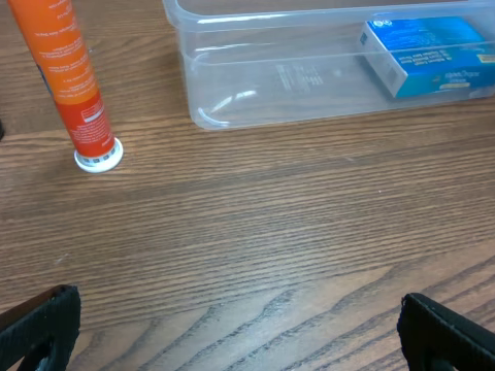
Which thirds line could the orange tube reach without crossing the centre of the frame: right or left? Format: JSON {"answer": "left"}
To get the orange tube closer to the gripper, should someone slide it left or right in the camera image? Format: JSON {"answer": "right"}
Measuring the gap starting at the white cap at (100,164) and ending at the gripper, which direction would the ruler point, from the camera's view, left or right? Format: JSON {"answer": "right"}
